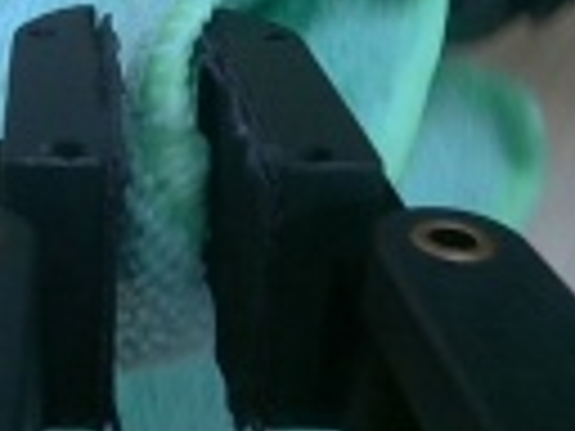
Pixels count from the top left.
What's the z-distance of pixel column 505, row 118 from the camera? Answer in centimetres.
~20.4 centimetres.
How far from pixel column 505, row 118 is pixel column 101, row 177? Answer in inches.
~5.3 inches.
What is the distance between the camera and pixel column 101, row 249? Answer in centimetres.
~8.4 centimetres.
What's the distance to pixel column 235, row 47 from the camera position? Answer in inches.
~4.2 inches.
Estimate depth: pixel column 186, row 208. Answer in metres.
~0.104 metres.
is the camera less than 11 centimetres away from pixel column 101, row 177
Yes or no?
Yes.
